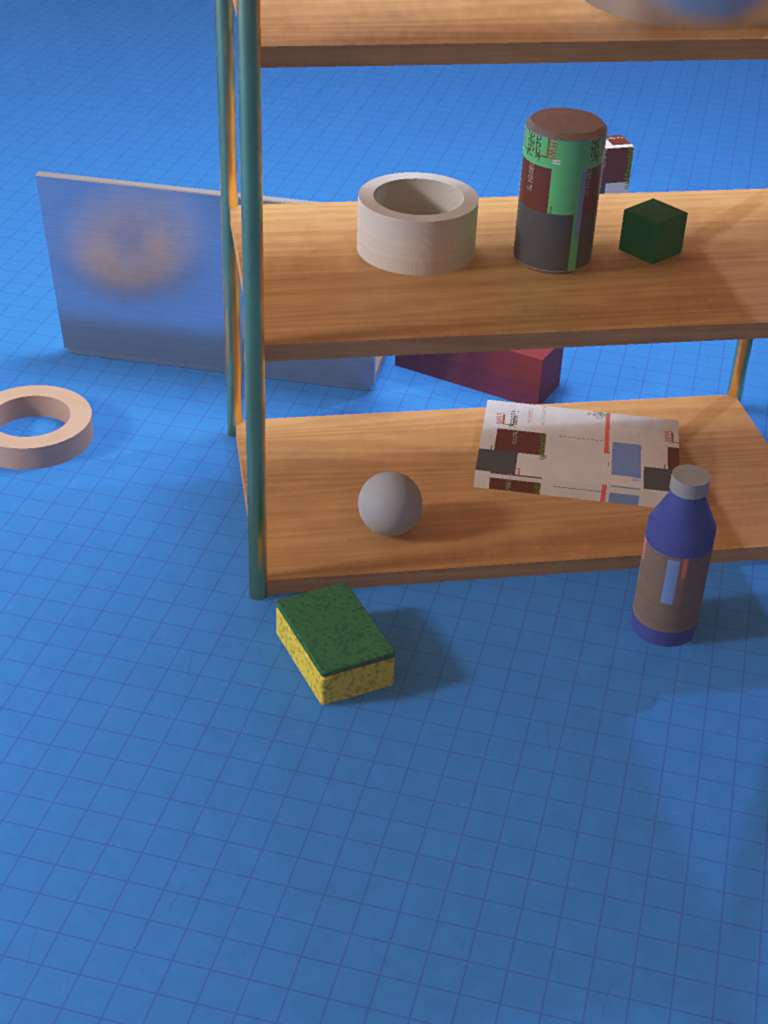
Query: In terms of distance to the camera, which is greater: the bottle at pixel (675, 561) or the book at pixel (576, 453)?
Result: I think the book.
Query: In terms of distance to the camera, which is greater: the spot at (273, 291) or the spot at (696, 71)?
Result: I think the spot at (696, 71).
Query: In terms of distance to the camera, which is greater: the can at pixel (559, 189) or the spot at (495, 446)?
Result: I think the spot at (495, 446).
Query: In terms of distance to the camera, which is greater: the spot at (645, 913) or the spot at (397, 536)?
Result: I think the spot at (397, 536).
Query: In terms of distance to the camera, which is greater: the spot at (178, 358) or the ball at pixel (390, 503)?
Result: I think the spot at (178, 358).
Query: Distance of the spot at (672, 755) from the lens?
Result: The spot at (672, 755) sits about 1.12m away.
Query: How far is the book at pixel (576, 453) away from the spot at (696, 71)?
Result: approx 1.25m
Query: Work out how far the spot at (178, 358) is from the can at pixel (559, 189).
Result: Roughly 0.52m in a straight line.
